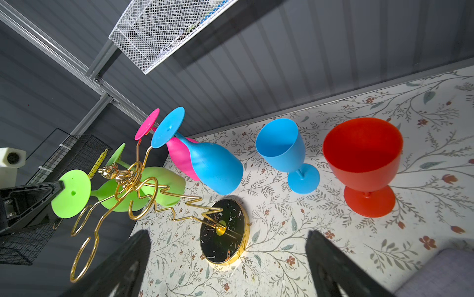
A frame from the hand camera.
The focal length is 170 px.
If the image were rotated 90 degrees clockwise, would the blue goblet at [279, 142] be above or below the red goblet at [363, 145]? above
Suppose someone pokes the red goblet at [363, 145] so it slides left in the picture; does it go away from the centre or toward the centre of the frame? toward the centre
